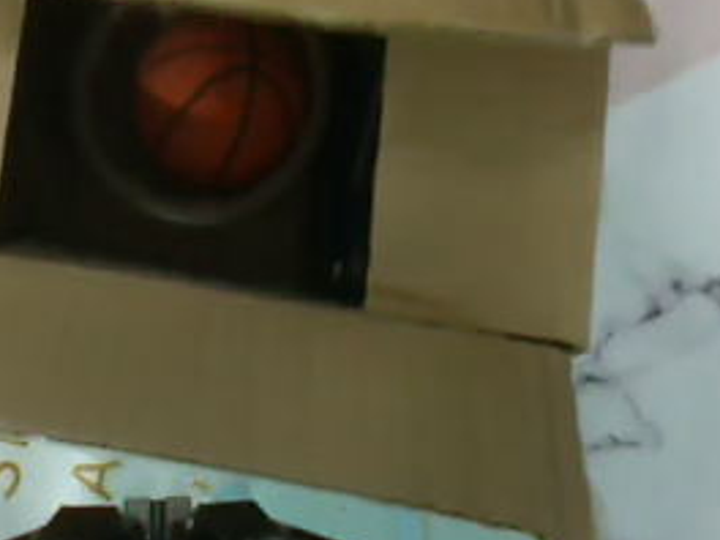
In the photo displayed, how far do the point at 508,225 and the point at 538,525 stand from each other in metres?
0.08

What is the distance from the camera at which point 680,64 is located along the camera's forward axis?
462 millimetres

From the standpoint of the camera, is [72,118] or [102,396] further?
[72,118]

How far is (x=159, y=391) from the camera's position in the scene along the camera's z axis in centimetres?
29.5

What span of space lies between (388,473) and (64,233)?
14.9 centimetres

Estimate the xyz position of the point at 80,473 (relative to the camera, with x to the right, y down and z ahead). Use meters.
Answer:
(-0.100, 0.074, 0.442)

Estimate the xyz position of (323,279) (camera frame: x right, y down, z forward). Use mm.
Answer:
(-13, 3, 424)

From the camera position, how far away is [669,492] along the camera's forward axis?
46.6cm

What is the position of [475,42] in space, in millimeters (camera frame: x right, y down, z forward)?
(30, -60, 328)

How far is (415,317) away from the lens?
0.33 meters

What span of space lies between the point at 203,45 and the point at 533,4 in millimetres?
132

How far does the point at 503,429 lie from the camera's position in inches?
12.26

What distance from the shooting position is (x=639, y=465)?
1.525ft

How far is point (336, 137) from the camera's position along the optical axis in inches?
15.85

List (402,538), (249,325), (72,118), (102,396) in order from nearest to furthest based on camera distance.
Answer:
1. (102,396)
2. (249,325)
3. (72,118)
4. (402,538)

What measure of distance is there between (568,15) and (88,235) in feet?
0.58

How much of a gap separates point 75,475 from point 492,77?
0.712 ft

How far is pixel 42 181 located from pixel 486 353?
0.504ft

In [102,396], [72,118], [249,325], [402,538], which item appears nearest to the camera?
[102,396]

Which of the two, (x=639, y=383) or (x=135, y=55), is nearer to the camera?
(x=135, y=55)

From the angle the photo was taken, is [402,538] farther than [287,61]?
Yes

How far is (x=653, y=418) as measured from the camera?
18.31 inches

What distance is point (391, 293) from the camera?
1.088ft
